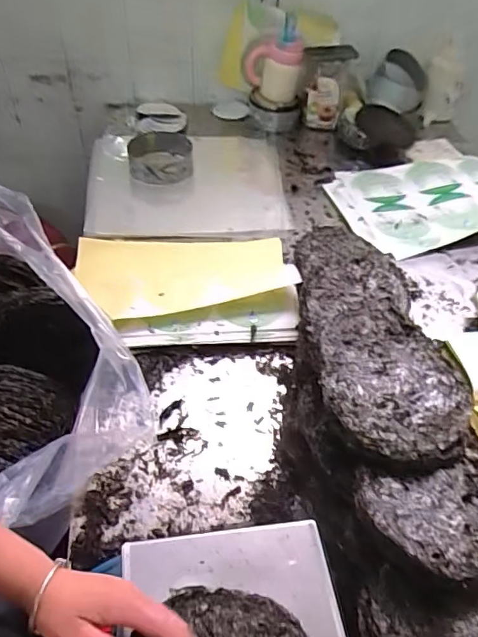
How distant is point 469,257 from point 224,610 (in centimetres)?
106.2

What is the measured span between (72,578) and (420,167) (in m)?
1.40

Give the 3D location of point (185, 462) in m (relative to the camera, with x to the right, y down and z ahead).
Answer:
(-0.091, 0.251, 0.800)

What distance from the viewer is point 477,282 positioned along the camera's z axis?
1.16m

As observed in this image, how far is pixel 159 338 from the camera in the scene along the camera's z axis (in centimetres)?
98.6

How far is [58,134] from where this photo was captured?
1.75m

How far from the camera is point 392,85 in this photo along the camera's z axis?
162.2 cm

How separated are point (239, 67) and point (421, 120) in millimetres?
604

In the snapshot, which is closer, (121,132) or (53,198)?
(121,132)

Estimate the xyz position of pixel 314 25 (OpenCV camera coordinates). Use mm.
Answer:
(208, -776, 1552)

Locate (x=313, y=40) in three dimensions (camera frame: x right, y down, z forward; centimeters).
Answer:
(20.9, -74.8, 156.8)

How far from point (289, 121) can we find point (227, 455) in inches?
46.79

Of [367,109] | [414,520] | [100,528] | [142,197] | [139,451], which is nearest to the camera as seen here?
[414,520]

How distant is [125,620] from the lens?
0.37 metres

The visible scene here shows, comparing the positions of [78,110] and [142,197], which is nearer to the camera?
[142,197]

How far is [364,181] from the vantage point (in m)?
1.45

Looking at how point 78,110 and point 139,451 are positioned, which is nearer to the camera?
point 139,451

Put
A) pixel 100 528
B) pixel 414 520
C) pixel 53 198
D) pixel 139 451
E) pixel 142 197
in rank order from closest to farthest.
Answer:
pixel 414 520 < pixel 100 528 < pixel 139 451 < pixel 142 197 < pixel 53 198

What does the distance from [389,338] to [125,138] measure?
3.684ft

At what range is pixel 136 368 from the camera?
2.390 ft

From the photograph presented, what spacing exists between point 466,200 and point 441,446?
0.95m

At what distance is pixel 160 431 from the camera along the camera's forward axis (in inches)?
33.01

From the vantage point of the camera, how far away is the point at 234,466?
79.5 centimetres
